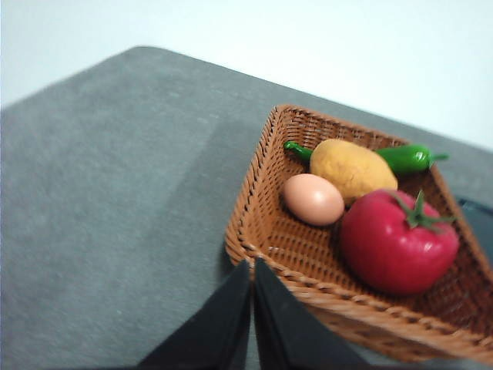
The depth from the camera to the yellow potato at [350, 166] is 34.0 centimeters.
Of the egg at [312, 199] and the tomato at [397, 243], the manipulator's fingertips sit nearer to the tomato.
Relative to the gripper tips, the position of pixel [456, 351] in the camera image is lower.
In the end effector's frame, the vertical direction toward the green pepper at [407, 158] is down.
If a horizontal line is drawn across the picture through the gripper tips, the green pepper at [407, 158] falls above it.
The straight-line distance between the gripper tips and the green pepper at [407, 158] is 31.8 centimeters.
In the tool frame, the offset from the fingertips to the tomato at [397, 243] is 10.0 centimeters right, 5.3 centimeters down and 11.2 centimeters forward.
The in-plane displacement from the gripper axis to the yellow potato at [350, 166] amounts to 9.4 centimeters right and 3.1 centimeters down.
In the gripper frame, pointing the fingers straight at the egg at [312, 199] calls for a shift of 5.2 centimeters right and 4.9 centimeters down.
